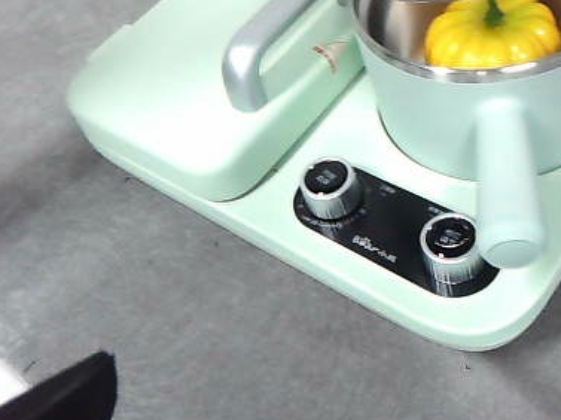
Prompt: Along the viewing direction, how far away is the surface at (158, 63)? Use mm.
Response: 474 mm

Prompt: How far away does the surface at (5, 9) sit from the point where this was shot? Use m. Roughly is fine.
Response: 0.75 m

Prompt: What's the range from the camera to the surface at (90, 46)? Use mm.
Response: 670 mm

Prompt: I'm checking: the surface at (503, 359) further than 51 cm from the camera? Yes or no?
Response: no

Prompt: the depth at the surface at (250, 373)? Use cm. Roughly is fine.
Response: 41 cm

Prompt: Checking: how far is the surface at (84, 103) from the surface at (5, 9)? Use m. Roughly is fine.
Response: 0.35 m

